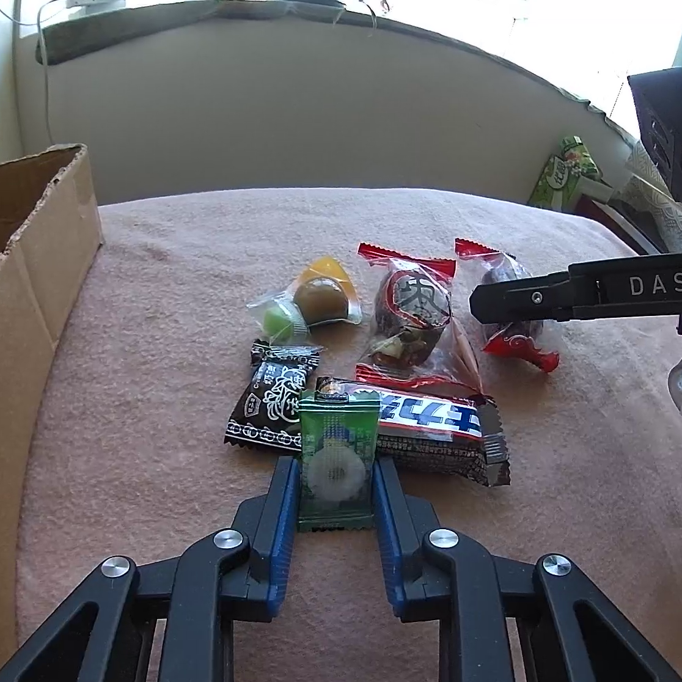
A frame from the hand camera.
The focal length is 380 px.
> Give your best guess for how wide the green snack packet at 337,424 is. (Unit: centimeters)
roughly 2.2 centimeters
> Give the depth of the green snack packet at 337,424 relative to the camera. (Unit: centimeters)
roughly 10.8 centimeters
